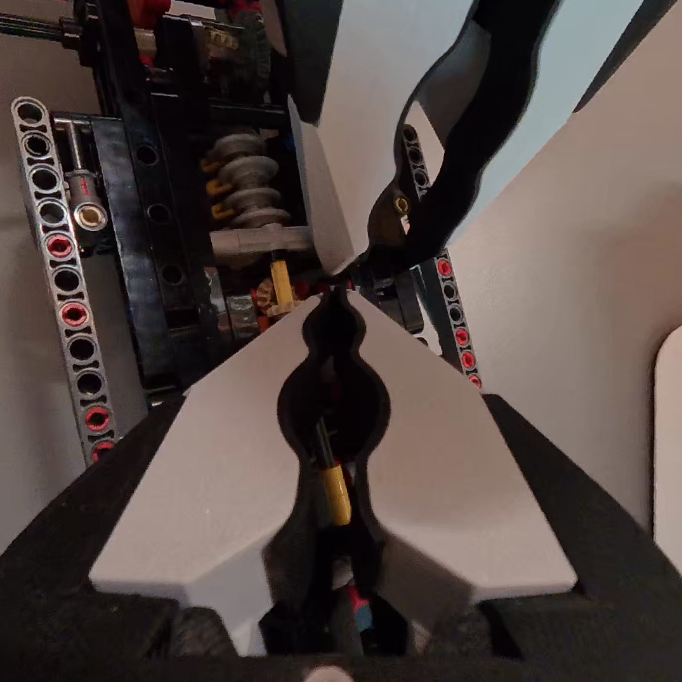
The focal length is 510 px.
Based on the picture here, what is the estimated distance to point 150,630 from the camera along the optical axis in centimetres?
5.8

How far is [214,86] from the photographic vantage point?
0.499ft

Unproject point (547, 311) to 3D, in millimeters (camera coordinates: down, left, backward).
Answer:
(-13, -89, -221)

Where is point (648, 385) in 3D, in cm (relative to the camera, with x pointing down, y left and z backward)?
(1.9, -13.3, -22.3)

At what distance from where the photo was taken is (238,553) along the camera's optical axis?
0.066 meters

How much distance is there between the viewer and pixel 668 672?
55 mm

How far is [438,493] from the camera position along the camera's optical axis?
0.076m

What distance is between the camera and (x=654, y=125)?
252 millimetres

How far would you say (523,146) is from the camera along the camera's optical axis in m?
0.129

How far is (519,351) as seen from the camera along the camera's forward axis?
0.215 meters

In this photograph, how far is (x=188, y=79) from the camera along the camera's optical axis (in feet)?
0.477

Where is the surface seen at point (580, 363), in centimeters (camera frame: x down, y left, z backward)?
(1.0, -10.2, -21.9)
